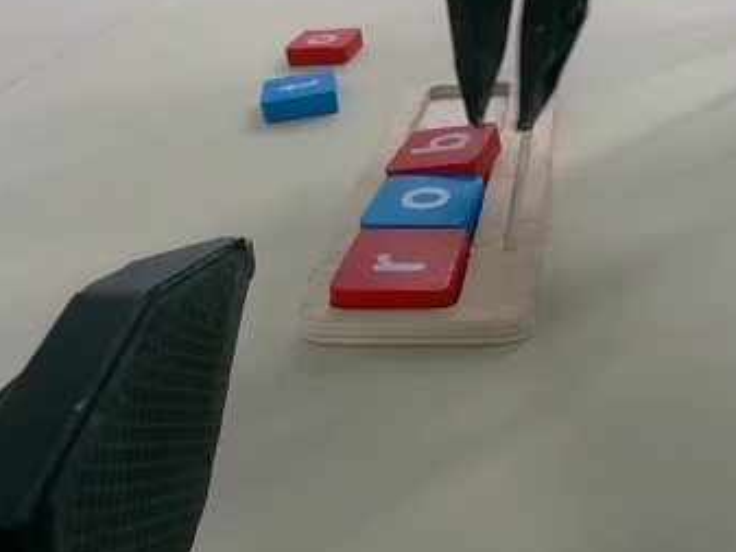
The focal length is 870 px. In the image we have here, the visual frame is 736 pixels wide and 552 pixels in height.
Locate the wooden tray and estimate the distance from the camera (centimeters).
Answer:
(523, 249), 25.0 centimeters

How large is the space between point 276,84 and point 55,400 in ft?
1.08

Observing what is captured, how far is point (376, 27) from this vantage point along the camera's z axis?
18.83 inches

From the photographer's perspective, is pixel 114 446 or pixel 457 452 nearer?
pixel 114 446

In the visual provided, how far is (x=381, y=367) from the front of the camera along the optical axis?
0.742 ft

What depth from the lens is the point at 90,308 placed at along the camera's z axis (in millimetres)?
78

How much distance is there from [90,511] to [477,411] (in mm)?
147

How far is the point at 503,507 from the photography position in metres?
0.18

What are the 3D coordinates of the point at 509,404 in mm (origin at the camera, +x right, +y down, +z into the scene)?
(34, 31, 206)

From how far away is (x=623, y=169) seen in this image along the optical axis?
290mm

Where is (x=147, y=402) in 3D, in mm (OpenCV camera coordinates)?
(-18, 11, 75)

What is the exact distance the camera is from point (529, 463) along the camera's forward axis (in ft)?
0.62

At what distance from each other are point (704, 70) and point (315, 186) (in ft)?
0.58

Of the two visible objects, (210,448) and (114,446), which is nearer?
(114,446)

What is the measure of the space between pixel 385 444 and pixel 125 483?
134 mm

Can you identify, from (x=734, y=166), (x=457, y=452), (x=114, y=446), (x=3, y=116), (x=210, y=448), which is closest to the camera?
(x=114, y=446)

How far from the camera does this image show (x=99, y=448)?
0.07 meters

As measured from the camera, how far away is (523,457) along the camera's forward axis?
191mm
